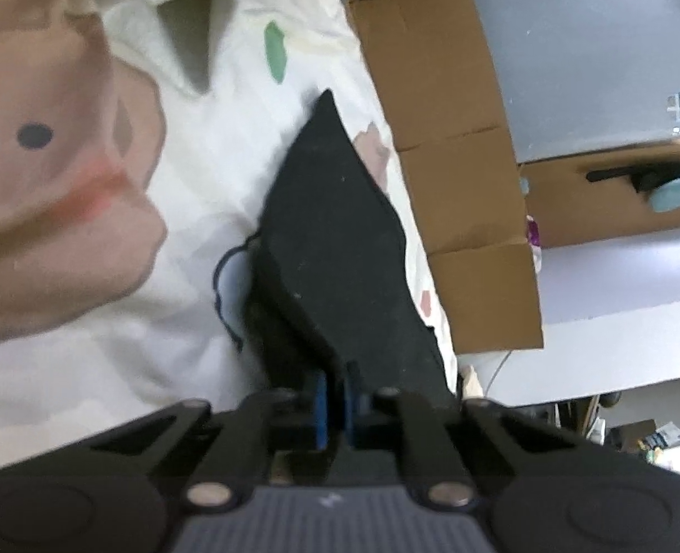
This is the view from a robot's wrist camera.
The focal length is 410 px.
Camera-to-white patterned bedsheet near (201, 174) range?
0.196 metres
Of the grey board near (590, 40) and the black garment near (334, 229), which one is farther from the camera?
the grey board
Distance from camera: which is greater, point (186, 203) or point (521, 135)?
point (521, 135)
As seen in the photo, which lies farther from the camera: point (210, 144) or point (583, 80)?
point (583, 80)
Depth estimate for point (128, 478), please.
0.058 metres
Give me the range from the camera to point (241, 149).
0.233 metres
